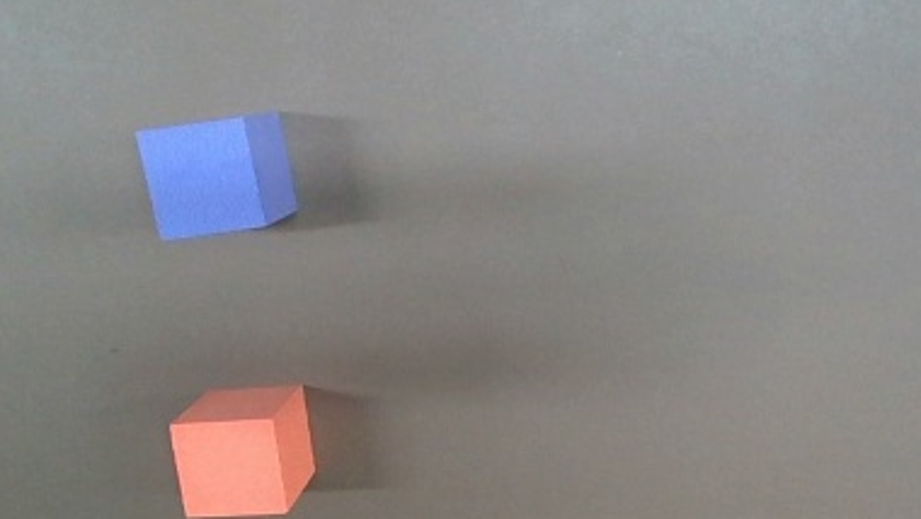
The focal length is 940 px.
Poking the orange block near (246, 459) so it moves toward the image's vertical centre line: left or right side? Left.
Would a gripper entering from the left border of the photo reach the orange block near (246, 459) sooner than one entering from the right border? Yes.
